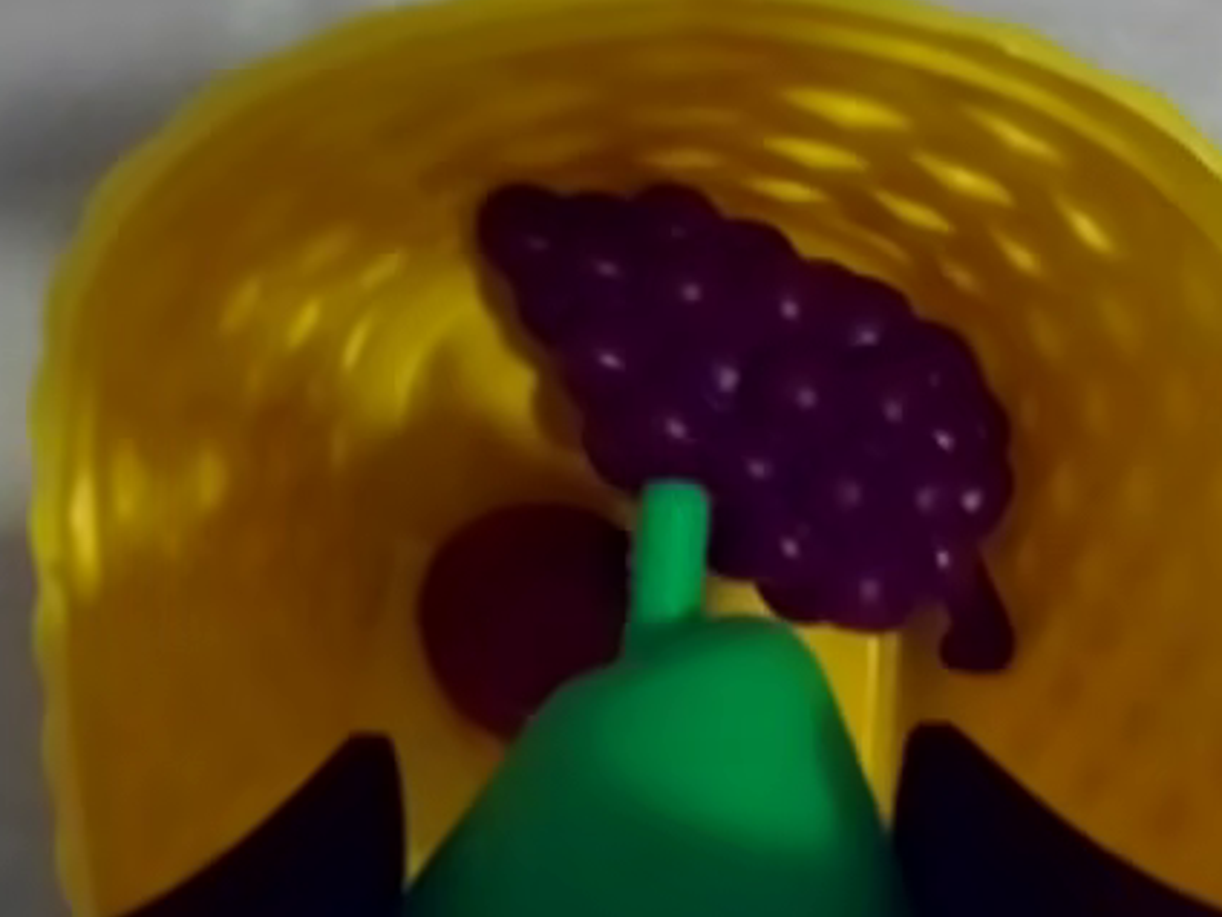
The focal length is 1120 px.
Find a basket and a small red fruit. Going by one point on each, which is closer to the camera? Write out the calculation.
Basket: at (234, 171), depth: about 15.7 cm
Small red fruit: at (520, 607), depth: about 21.9 cm
Compare the depths: 15.7 < 21.9
Closer to the camera: basket
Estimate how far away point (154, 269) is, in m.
0.16
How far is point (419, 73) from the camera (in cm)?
15.7
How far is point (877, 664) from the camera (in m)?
0.23
